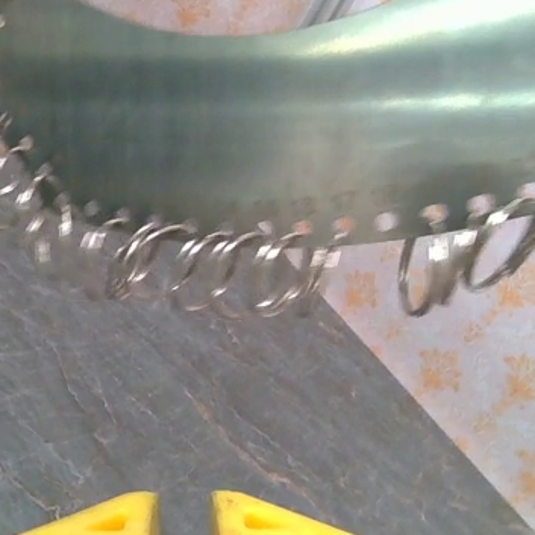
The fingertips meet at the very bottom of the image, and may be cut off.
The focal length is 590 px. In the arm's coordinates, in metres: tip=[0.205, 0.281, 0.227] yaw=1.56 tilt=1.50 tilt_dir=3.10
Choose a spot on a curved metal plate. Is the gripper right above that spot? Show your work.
Curved metal plate: pixel (478, 85)
Where the gripper would land: below the picture
Offset right in the picture ≈ 0.029 m
Offset up in the picture ≈ 0.063 m
Picture right, in the arm's axes = (cos(yaw), sin(yaw)) = (cos(1.56), sin(1.56)) = (0.011, 1.000)
Picture up, in the arm's axes = (-sin(yaw), cos(yaw)) = (-1.000, 0.011)
Move = offset right × picture right + offset up × picture up = 0.029 × (0.011, 1.000) + 0.063 × (-1.000, 0.011) = (-0.063, 0.030) m
Goal = tip + move = (0.205, 0.281) + (-0.063, 0.030) = (0.142, 0.311) m
Distance to move = √((-0.063)² + 0.030²) = 0.070 m
Lined up (within 0.02 m)? 0.070 ≥ 0.02, so no
